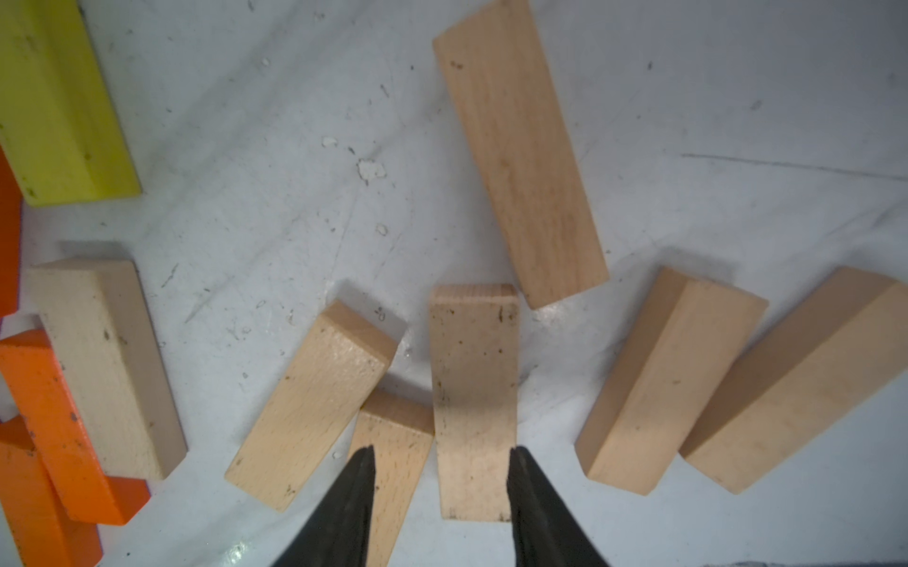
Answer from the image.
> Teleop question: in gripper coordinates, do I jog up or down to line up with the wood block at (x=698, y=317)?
up
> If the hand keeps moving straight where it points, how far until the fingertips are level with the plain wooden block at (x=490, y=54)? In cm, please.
3.3 cm
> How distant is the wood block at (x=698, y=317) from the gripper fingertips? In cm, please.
8.5 cm
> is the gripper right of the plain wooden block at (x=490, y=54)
no
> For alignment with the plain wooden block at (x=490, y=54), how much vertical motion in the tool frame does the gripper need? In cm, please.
up: 10.0 cm
